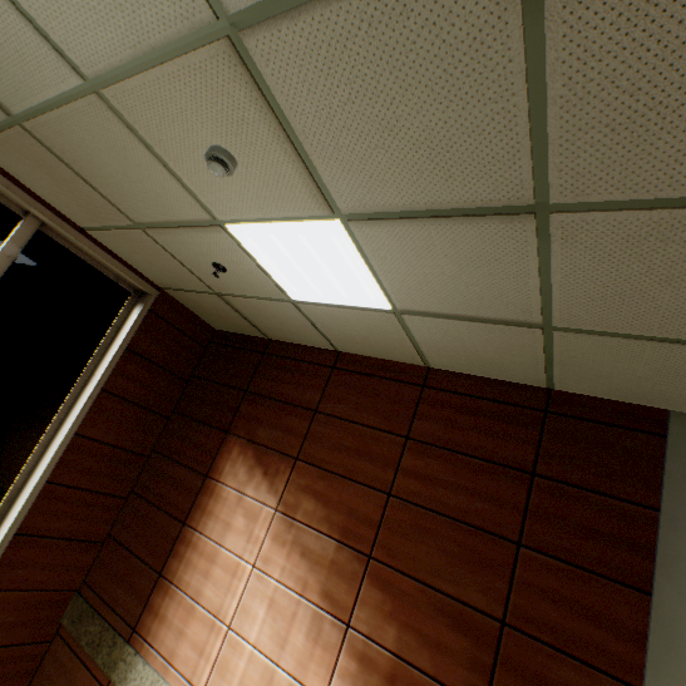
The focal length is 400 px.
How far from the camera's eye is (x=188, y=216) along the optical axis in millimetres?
2821

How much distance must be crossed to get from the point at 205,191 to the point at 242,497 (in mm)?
2913

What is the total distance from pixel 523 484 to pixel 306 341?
245 centimetres

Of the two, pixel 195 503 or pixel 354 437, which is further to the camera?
pixel 195 503

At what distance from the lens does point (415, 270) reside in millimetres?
2437

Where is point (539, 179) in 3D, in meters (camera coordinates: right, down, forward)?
(0.77, -0.64, 1.61)

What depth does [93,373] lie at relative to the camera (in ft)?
13.7

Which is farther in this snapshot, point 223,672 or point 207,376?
point 207,376

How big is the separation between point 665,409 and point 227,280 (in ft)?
11.6

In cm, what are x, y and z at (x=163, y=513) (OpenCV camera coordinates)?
(-195, 185, 428)

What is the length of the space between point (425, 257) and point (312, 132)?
92 cm

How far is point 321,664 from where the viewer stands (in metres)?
3.02

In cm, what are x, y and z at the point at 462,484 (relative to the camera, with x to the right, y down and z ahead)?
(93, 112, 322)

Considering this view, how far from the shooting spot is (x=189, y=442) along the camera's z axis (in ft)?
15.1

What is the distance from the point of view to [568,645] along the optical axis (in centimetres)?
255

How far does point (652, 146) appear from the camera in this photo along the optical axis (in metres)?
1.34

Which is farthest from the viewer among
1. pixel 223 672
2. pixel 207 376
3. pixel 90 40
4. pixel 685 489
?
pixel 207 376

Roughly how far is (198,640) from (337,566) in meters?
1.46

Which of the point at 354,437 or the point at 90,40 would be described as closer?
the point at 90,40

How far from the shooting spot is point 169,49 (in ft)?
5.37

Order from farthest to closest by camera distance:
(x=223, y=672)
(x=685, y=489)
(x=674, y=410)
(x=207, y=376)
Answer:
(x=207, y=376), (x=223, y=672), (x=674, y=410), (x=685, y=489)

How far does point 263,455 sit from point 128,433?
1.70 m

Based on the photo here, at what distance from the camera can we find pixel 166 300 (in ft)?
15.3
